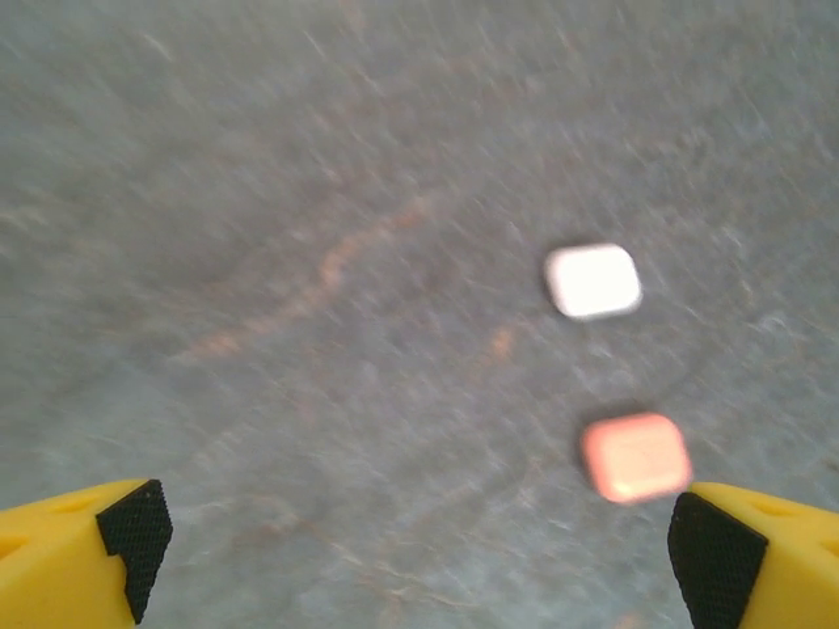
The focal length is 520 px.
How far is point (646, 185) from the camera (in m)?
0.38
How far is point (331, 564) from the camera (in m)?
0.26
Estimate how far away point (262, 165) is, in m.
0.32
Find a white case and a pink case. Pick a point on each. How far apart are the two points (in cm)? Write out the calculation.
White case: at (593, 281), depth ≈ 32.0 cm
Pink case: at (636, 456), depth ≈ 29.0 cm
Gap in the image plane ≈ 10.2 cm
Depth gap = 32.0 - 29.0 = 3.0 cm
Distance = √(gap in the image plane² + depth gap²) = √(10.2² + 3.0²) = 10.6 cm
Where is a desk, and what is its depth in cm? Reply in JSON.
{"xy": [264, 197], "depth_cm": 31.7}
